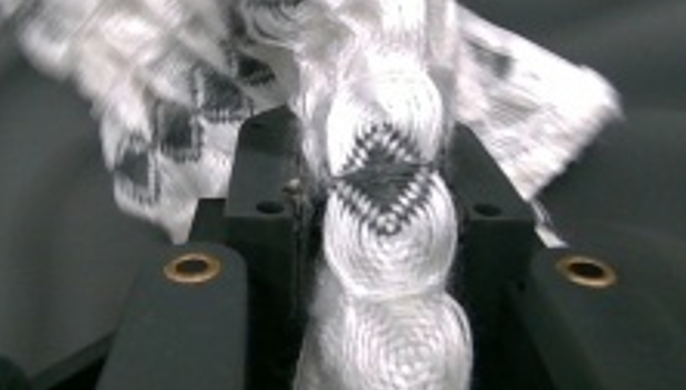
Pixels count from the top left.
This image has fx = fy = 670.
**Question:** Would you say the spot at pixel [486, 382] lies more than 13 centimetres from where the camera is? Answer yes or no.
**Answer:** No

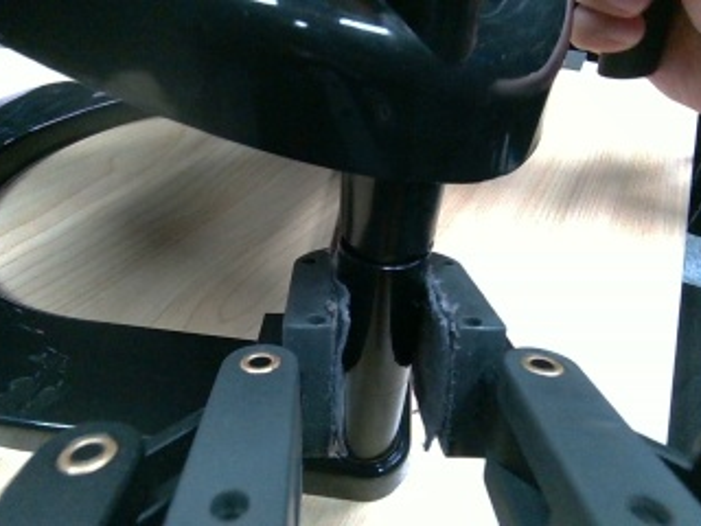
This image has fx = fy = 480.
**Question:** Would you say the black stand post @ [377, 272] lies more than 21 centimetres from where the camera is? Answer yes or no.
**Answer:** No

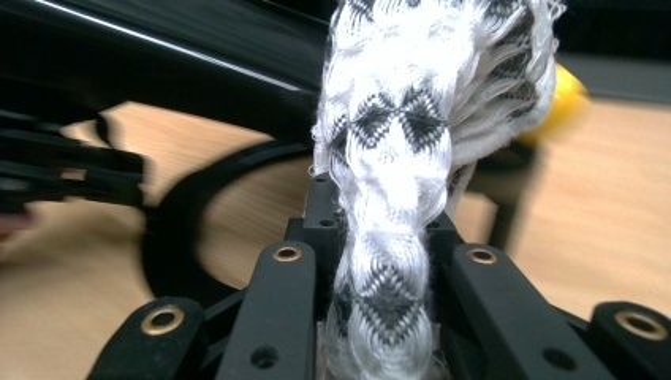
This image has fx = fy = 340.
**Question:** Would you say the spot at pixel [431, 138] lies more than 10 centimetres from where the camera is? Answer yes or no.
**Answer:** No

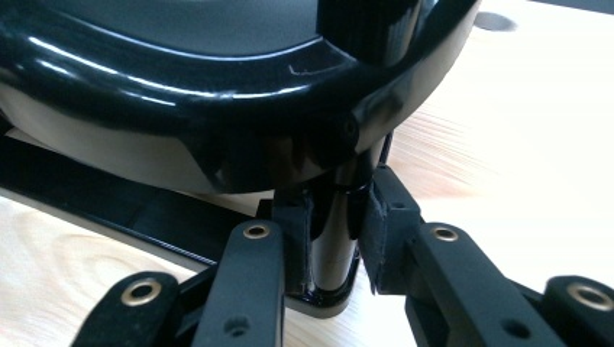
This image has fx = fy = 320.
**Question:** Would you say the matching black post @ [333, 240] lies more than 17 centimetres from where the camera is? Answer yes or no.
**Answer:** No

